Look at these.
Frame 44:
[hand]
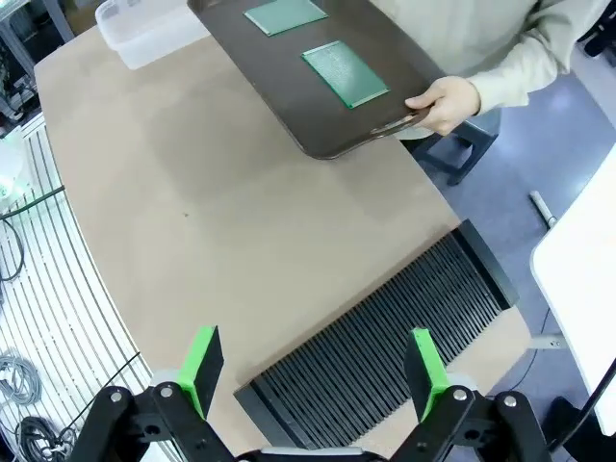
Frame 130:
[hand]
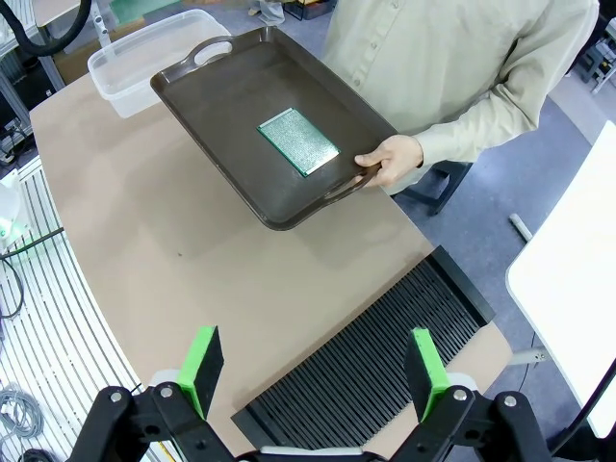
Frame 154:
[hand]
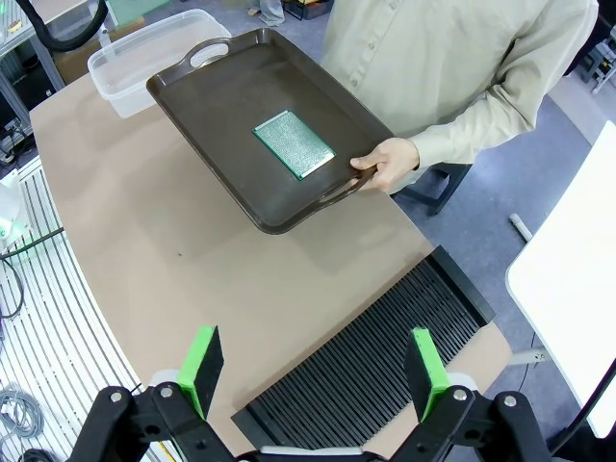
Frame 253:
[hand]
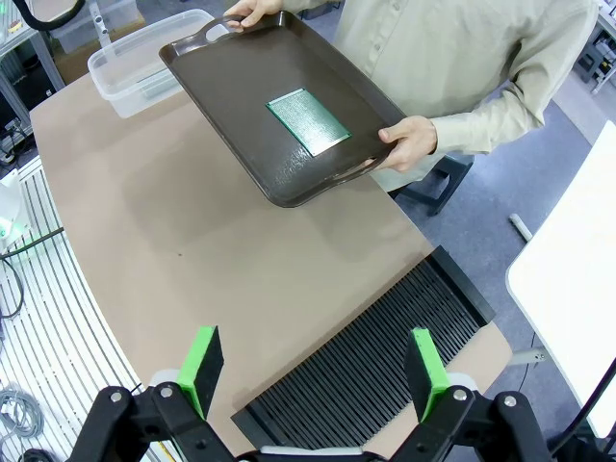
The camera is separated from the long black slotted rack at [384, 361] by 0.57 m.
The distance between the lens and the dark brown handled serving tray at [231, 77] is 0.54 m.
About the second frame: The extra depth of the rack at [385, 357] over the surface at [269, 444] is 0.10 m.
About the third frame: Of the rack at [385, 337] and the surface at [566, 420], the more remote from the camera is the surface at [566, 420].
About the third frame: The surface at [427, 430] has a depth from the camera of 0.08 m.
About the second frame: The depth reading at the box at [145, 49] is 0.73 m.
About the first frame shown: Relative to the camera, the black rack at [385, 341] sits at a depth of 0.53 m.
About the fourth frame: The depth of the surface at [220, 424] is 0.51 m.
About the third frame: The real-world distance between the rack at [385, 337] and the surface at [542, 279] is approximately 0.43 m.
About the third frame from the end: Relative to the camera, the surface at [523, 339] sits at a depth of 1.56 m.
